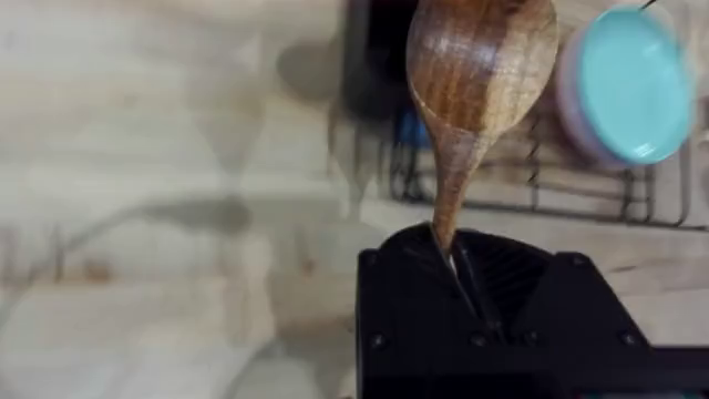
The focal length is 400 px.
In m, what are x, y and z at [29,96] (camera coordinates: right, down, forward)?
(-0.252, -0.084, 0.316)

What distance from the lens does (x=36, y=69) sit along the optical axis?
12.55 inches

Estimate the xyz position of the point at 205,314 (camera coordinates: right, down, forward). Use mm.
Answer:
(-124, 94, 344)

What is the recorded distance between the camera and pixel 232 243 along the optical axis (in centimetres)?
35.7

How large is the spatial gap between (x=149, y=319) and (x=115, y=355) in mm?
35

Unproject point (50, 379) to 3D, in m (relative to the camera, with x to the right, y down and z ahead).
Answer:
(-0.227, 0.133, 0.304)

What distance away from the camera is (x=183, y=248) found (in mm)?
344

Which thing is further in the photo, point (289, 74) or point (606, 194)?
point (606, 194)

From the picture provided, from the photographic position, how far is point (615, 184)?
0.518 metres

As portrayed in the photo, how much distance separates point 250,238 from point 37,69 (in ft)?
0.704

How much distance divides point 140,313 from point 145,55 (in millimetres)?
216

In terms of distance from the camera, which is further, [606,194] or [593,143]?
[606,194]

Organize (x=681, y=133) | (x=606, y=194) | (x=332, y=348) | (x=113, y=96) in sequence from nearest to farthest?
(x=113, y=96), (x=332, y=348), (x=681, y=133), (x=606, y=194)

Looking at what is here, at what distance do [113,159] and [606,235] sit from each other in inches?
21.67

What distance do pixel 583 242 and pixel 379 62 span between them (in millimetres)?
369

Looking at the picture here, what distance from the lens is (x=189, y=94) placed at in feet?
1.168

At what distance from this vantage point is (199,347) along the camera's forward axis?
0.340 m

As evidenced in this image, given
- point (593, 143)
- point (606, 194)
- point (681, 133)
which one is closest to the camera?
point (593, 143)

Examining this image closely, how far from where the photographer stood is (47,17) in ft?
1.062

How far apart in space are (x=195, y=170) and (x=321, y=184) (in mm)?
114

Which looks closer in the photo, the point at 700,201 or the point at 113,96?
the point at 113,96

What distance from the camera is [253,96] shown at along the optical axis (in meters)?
0.374

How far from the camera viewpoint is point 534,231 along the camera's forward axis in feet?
1.541
